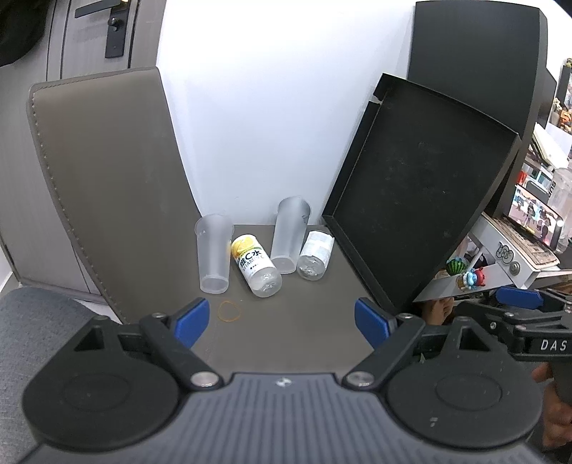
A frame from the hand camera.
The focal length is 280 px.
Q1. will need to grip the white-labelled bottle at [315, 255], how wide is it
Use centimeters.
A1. Roughly 5.8 centimeters.

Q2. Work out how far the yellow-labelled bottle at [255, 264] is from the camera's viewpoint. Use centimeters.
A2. It's 48.8 centimeters away.

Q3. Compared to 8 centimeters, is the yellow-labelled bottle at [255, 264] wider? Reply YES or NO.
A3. NO

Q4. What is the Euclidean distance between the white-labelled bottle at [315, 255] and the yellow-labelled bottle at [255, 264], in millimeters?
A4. I get 119 millimeters.

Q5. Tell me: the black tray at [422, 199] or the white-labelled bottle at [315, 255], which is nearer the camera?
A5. The closer one is the black tray.

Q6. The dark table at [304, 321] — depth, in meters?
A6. About 0.472 meters.

